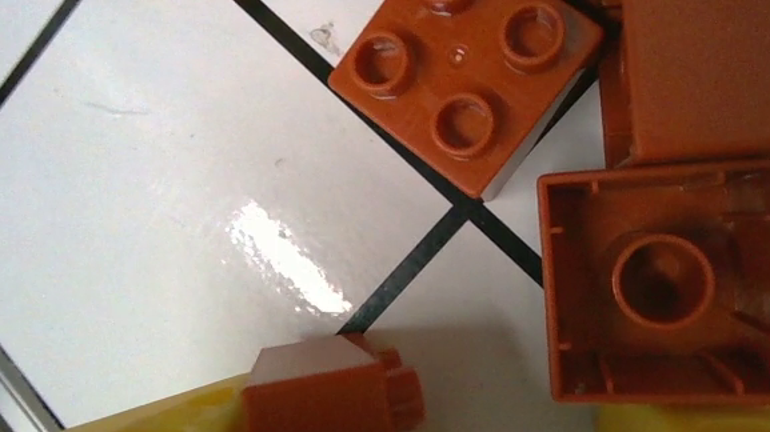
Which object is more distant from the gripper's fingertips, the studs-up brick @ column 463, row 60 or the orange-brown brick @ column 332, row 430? studs-up brick
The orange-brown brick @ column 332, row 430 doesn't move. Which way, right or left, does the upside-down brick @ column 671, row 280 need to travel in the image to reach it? left
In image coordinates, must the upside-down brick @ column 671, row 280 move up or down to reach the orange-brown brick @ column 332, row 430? down
